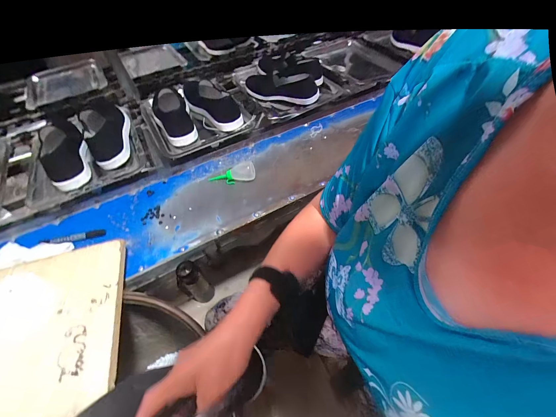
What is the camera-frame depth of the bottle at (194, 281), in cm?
95.1
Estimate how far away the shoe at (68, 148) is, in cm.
62.6
